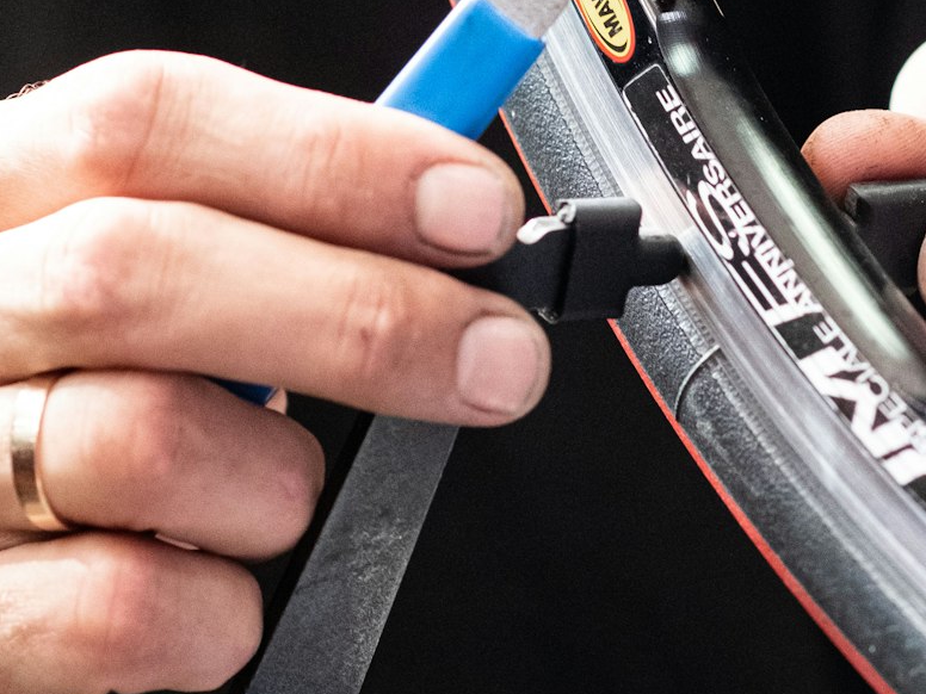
(1) Tell me how far into the scene the gold wedding ring sits, measured from the camera. Answer in cm. Tell me briefly.
Solution: Close to 30.9 centimetres.
(2) What's the distance from my viewpoint to point (360,345), in cm? Answer in a sentence.
Solution: It's roughly 29.4 centimetres from the lens.
(3) point (759,241) further than 48 centimetres from cam
Reply YES or NO.
Solution: NO
(4) Along the viewing direction, how far away is point (88,291), in cm? Tell me briefly.
Solution: 29.3 centimetres.
(5) How distant is point (363,359) from the gold wedding ring at (28,453), in cm? Tell me briefly.
Solution: Around 4.9 centimetres, point to point.
